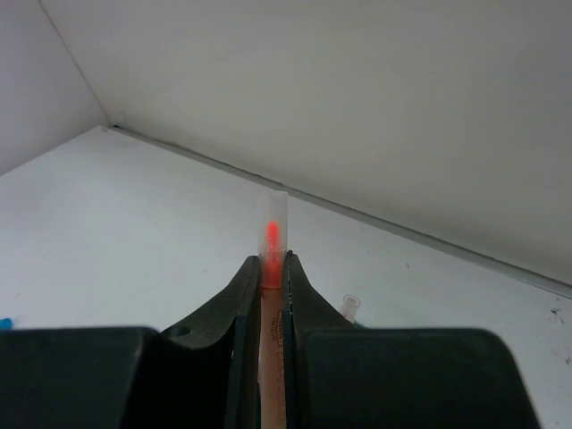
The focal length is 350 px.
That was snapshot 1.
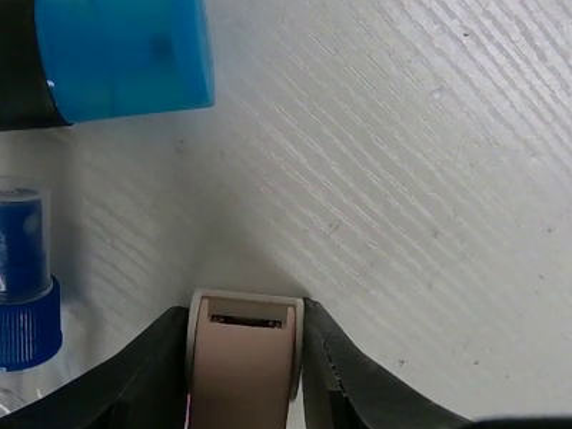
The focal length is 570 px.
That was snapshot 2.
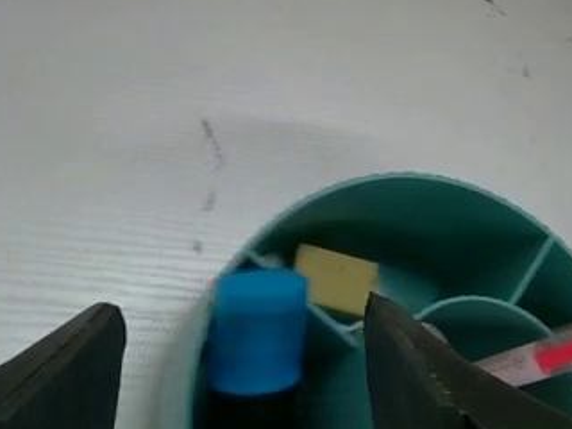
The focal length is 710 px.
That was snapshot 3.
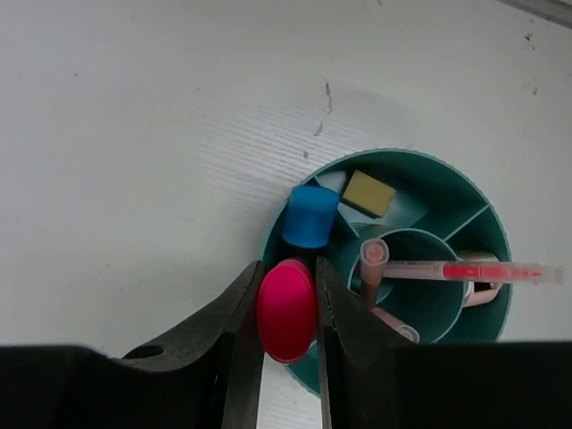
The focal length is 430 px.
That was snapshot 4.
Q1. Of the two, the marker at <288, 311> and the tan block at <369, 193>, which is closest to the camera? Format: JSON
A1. {"value": "marker"}

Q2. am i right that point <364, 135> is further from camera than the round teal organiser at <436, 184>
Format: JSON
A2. {"value": true}

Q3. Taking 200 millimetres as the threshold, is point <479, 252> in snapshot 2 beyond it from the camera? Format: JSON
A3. {"value": false}

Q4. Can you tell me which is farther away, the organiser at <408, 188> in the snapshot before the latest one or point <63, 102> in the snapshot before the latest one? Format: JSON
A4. {"value": "point <63, 102> in the snapshot before the latest one"}

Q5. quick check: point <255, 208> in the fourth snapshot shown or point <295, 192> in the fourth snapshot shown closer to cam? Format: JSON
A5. {"value": "point <295, 192> in the fourth snapshot shown"}

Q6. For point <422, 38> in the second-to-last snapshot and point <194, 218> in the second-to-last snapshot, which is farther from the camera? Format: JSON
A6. {"value": "point <422, 38> in the second-to-last snapshot"}

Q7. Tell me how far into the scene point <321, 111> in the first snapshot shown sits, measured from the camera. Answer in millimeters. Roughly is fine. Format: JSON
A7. {"value_mm": 414}

